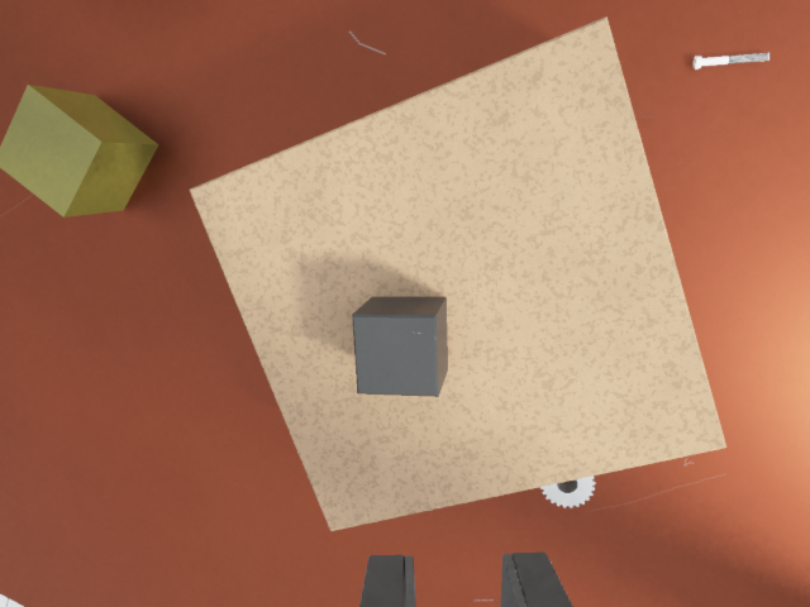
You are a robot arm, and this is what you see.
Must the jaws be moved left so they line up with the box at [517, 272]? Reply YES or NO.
NO
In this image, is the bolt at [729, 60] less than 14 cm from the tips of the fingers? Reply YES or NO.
NO
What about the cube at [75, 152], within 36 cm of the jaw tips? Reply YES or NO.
YES
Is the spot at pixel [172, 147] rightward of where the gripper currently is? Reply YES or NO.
NO
